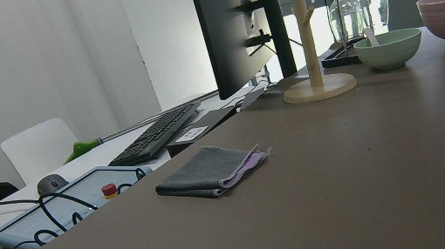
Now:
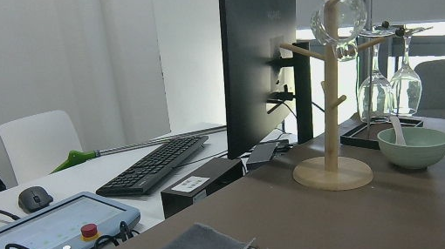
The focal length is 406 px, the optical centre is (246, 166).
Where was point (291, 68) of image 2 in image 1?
[262, 9]
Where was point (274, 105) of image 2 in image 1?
[254, 49]
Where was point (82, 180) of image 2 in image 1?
[92, 163]
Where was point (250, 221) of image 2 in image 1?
[252, 137]
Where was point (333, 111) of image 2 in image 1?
[307, 27]
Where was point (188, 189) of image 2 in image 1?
[191, 138]
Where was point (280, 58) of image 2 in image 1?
[249, 3]
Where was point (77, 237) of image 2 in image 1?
[99, 198]
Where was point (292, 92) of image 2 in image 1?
[268, 33]
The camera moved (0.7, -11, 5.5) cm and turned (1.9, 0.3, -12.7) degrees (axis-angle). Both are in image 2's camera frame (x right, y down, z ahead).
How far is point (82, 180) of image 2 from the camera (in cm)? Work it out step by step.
Match in image 1: (92, 163)
Lens distortion: small
With the camera's turn undone = (92, 163) rotated by (-1.9, -0.3, 12.7) degrees = (93, 142)
Shift in y = 142 − 180 = -38 px
Pixels from centre = 142 − 166 = -24 px
Depth = (focal length × move down − pixels from centre × move ahead) / shift = (406 × (-11) − (-24) × 5.5) / (-38) = (-4466 − (-132)) / (-38) = -4334 / (-38) = 114.1 cm
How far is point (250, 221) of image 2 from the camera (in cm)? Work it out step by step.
Match in image 1: (252, 137)
Lens distortion: small
With the camera's turn undone = (252, 137) rotated by (-1.9, -0.3, 12.7) degrees = (255, 152)
Shift in y = 152 − 221 = -69 px
Pixels from centre = 152 − 166 = -14 px
Depth = (focal length × move down − pixels from centre × move ahead) / shift = (406 × (-11) − (-14) × 5.5) / (-69) = (-4466 − (-77)) / (-69) = -4389 / (-69) = 63.6 cm
